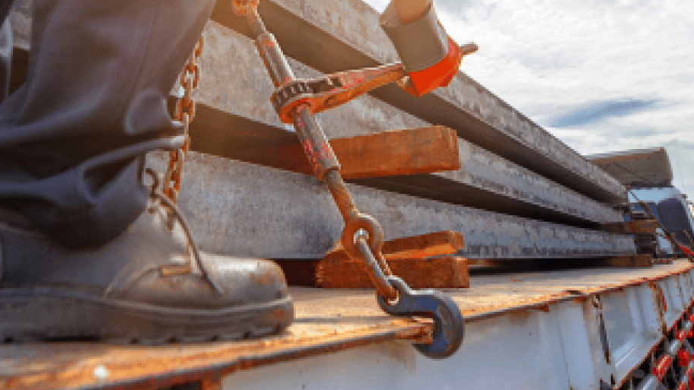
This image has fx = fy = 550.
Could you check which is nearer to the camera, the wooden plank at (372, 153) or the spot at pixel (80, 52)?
the spot at pixel (80, 52)
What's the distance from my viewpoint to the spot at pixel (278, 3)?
119.7 cm
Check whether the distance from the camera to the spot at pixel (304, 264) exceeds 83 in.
no
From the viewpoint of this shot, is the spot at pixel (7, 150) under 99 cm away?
yes
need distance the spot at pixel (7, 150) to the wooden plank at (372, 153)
71.9 cm
